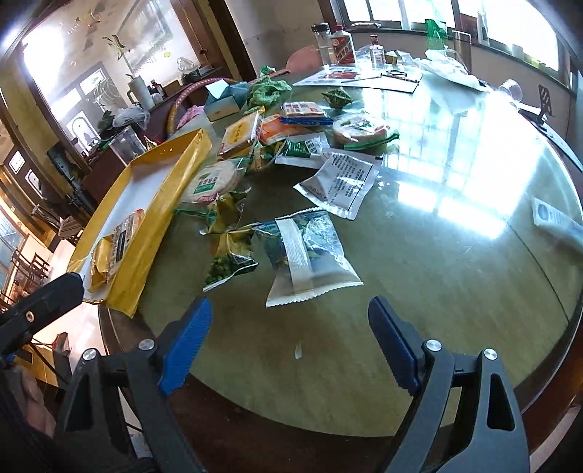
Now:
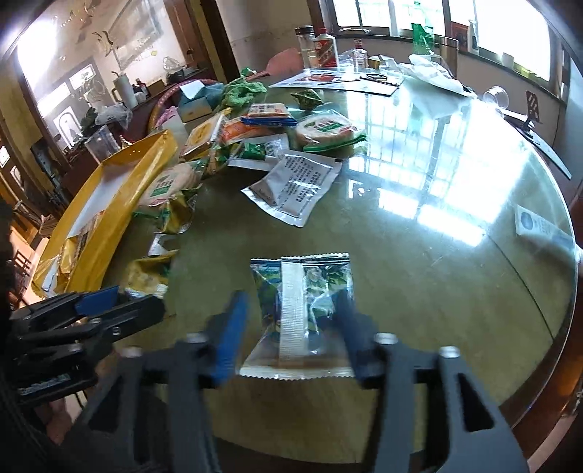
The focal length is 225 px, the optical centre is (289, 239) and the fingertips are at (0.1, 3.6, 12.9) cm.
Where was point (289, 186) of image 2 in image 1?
[337, 182]
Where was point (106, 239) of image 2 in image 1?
[149, 236]
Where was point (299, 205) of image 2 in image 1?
[348, 200]
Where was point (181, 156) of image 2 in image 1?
[219, 154]
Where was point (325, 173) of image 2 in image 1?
[367, 170]
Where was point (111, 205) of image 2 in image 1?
[153, 203]
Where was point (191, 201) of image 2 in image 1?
[240, 202]
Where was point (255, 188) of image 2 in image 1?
[306, 184]
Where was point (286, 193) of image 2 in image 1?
[335, 189]
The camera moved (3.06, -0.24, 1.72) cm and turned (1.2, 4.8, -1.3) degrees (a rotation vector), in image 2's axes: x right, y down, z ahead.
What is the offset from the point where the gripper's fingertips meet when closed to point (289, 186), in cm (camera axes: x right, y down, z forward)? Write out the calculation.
In image 1: (337, 182)
Lens distortion: small
With the camera's turn undone = (337, 182) rotated by (-1.2, -4.8, 1.3) degrees = (319, 189)
Shift in x = 319 - 289 = 30 px
Pixels from centre = 319 - 289 = 30 px
Depth = (focal length * move right - pixels from centre * move ahead) / shift = (225 * 3.06 - 30 * 1.72) / 30 = (688.5 - 51.6) / 30 = 636.9 / 30 = 21.2 cm
Right of the camera = (x - centre x) * depth / focal length = (289 - 289) * 21.2 / 225 = 0.0 cm
Down from the camera = (y - centre y) * depth / focal length = (186 - 239) * 21.2 / 225 = -5.0 cm
From the fingertips = (right, down, depth) - fingertips = (0.0, -5.0, 21.2) - (0.1, 3.6, 12.9) = (-0.1, -8.6, 8.3) cm
Between the fingers? no
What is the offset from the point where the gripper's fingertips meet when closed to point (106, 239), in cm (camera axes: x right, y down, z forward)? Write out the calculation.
In image 1: (149, 236)
Lens distortion: too large to triangulate
Estimated depth ≈ 19.4 cm
Right of the camera ≈ -21.0 cm
Down from the camera ≈ 0.0 cm
From the fingertips = (right, down, depth) - fingertips = (-21.0, 0.0, 19.4) - (0.1, 3.6, 12.9) = (-21.1, -3.6, 6.5) cm
Between the fingers? no
